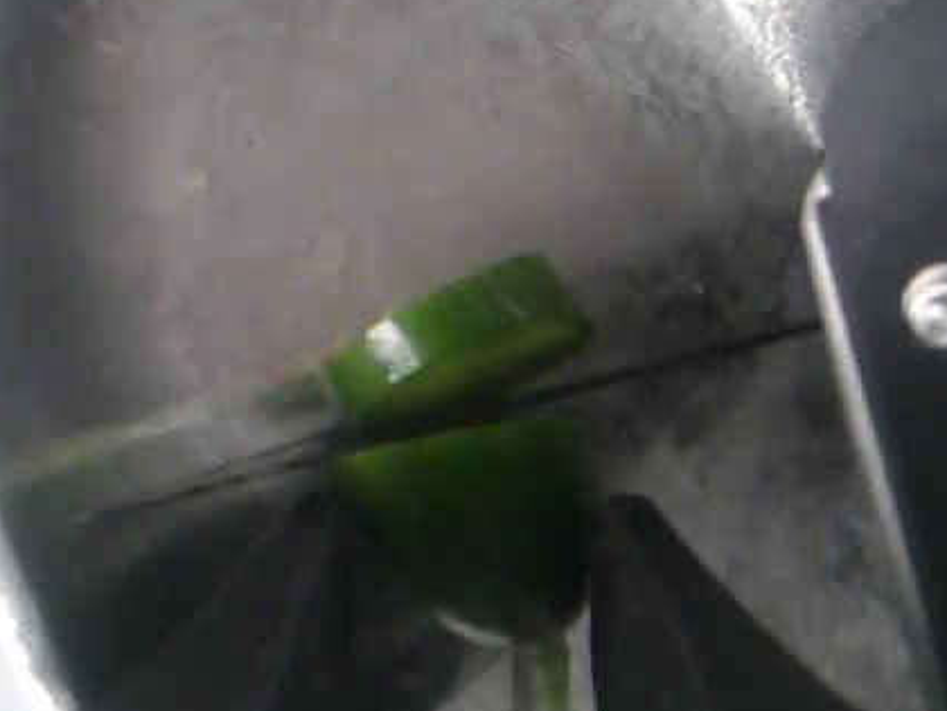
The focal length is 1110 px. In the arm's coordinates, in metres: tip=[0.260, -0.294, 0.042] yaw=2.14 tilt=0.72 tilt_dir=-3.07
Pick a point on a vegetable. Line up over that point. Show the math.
Vegetable: pixel (501, 511)
Going straight down, the gripper lands at: (477, 576)
Error right in the image ≈ -0.002 m
Error up in the image ≈ 0.007 m
Image right, in the arm's axes = (cos(yaw), sin(yaw)) = (cos(2.14), sin(2.14)) = (-0.539, 0.842)
Image up, in the arm's axes = (-sin(yaw), cos(yaw)) = (-0.842, -0.539)
Move = error right × image right + error up × image up = -0.002 × (-0.539, 0.842) + 0.007 × (-0.842, -0.539) = (-0.005, -0.005) m
New position = tip + move = (0.260, -0.294) + (-0.005, -0.005) = (0.255, -0.299) m
Distance to move = √((-0.005)² + (-0.005)²) = 0.007 m
Lined up before the move (within 0.02 m)? 0.007 < 0.02, so yes
